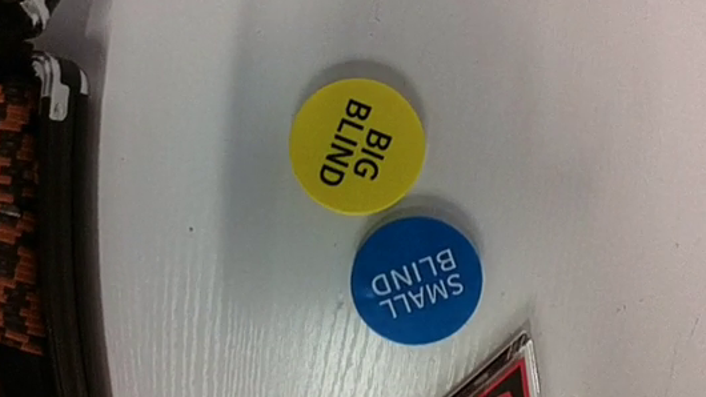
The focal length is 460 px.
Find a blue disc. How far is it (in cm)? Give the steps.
Pixel: (417, 268)
Edge pixels: (352, 281), (482, 281)
Apparent span = 482 - 352 = 130 px
Real span: about 5.0 cm
Depth = focal length * real span / apparent span = 460 * 5.0 / 130 = 17.7 cm
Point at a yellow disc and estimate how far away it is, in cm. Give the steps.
Pixel: (358, 137)
Edge pixels: (327, 207), (387, 86)
Apparent span = sqrt((387 - 327)^2 + (207 - 86)^2) = 135 px
Real span: about 4.9 cm
Depth = focal length * real span / apparent span = 460 * 4.9 / 135 = 16.7 cm
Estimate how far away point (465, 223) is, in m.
0.171
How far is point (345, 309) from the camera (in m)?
0.177
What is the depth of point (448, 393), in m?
0.178
